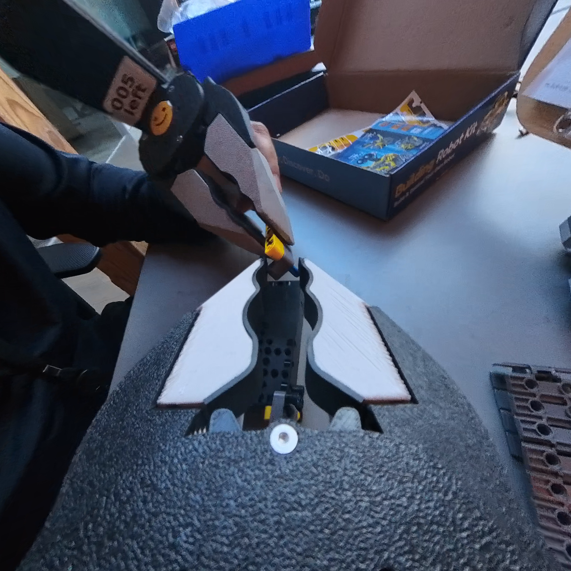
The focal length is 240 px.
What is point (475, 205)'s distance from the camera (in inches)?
9.89

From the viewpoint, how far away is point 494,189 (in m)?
0.258

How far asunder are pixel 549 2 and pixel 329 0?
1.023 feet

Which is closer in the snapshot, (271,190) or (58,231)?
(271,190)

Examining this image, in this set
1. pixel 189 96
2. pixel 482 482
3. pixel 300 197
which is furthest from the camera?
pixel 300 197

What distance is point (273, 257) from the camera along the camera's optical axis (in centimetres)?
13.6

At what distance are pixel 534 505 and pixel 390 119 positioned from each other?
46.3 cm

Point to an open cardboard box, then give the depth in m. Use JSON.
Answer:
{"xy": [401, 123], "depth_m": 0.361}

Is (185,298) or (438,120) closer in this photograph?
(185,298)

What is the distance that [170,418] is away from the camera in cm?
5.9

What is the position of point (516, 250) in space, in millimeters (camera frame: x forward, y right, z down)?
(210, 203, -31)

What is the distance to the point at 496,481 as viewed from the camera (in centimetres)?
4.9

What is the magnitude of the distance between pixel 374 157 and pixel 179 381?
0.371 meters

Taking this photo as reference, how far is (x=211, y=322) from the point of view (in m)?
0.088

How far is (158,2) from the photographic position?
13.641 feet

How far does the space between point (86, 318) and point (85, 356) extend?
21.7 centimetres

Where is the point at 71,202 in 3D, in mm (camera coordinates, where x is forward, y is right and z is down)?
(326, -291, -112)

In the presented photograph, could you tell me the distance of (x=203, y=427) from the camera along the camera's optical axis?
6.2cm
